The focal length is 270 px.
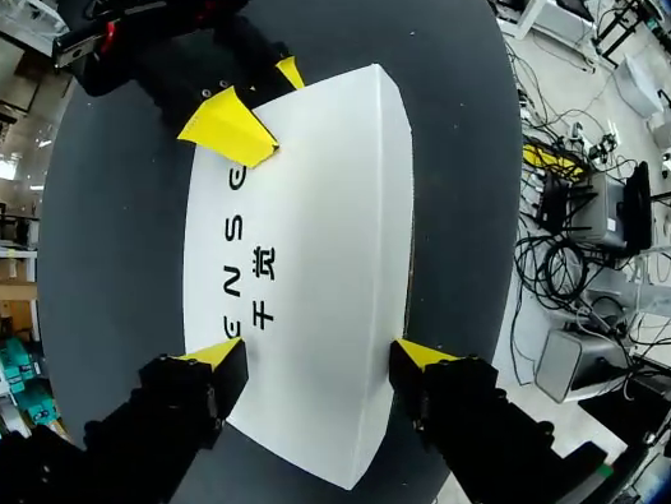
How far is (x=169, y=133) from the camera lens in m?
0.209

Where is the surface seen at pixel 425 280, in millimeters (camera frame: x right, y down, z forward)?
(63, 20, 182)

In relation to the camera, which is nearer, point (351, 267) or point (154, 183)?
point (351, 267)

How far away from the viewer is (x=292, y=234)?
0.106m

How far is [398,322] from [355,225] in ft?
0.162

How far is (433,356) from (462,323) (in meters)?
0.111

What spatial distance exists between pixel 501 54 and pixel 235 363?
1.047 feet

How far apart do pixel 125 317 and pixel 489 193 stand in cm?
35.9

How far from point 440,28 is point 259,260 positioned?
0.264 metres

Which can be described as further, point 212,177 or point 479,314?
point 479,314

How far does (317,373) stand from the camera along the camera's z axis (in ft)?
0.325

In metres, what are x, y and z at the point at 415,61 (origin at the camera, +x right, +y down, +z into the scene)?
(0.071, -0.160, 0.181)

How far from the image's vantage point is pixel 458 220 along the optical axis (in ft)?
0.587

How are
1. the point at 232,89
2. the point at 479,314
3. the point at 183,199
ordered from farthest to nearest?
the point at 183,199
the point at 479,314
the point at 232,89

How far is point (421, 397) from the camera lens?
0.231 feet

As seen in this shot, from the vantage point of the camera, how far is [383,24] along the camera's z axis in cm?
18.3

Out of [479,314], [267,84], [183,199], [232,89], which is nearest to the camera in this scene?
[232,89]

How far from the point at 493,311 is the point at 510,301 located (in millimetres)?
782

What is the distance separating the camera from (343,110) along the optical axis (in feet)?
0.313

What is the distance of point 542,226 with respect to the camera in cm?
75.3

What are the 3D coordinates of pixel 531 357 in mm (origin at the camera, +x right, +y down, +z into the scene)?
(742, 401, 760)

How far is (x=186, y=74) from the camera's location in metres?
0.077
